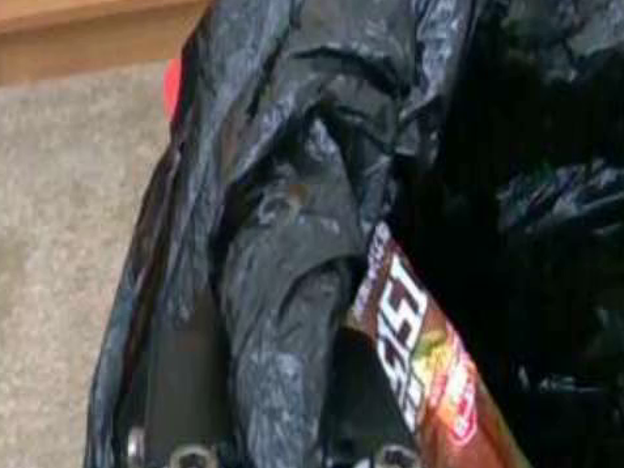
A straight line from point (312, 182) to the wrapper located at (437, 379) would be 0.074 m long.
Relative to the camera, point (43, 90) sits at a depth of 0.714 m.
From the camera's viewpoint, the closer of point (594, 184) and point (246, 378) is point (246, 378).
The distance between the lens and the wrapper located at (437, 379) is 0.173 m.
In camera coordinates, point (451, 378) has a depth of 0.175 m.
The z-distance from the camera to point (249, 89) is 0.130 m.
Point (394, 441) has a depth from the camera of 0.102 m.
